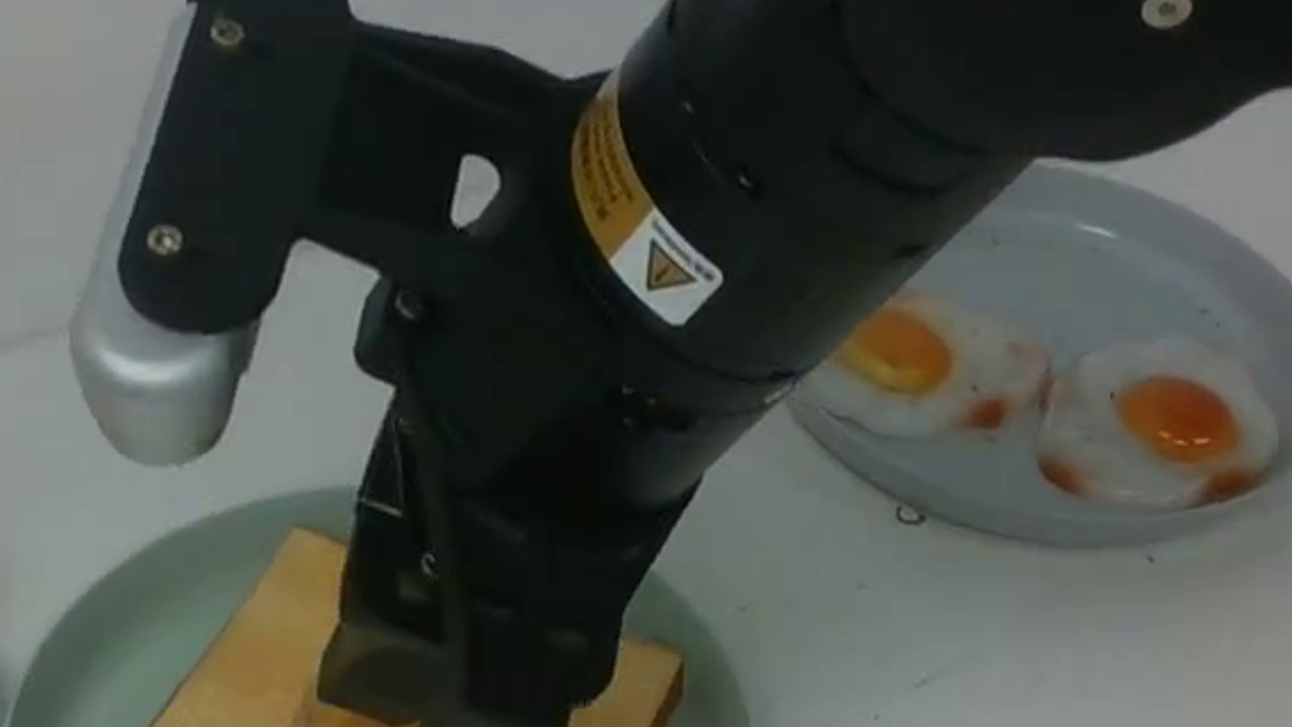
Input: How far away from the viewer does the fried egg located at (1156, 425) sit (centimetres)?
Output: About 64.2cm
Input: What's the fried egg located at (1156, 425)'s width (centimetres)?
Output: About 7.6cm
